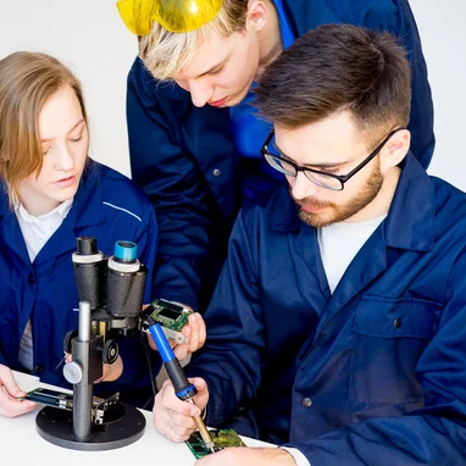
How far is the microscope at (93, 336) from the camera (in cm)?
141.0
